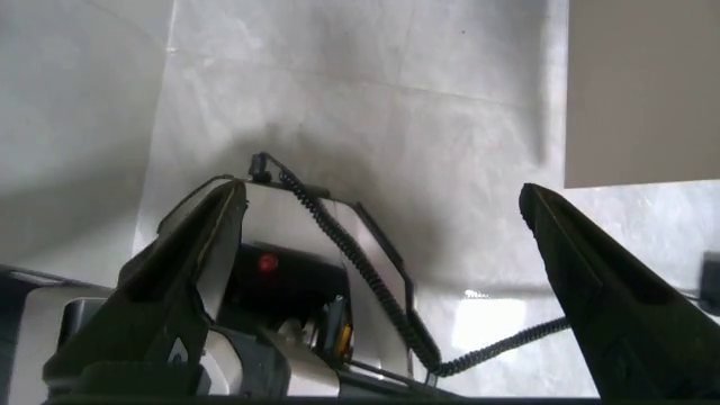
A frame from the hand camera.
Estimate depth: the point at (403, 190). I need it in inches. 30.4
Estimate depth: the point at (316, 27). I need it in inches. 31.8
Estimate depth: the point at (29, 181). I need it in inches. 25.7
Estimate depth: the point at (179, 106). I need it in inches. 34.1
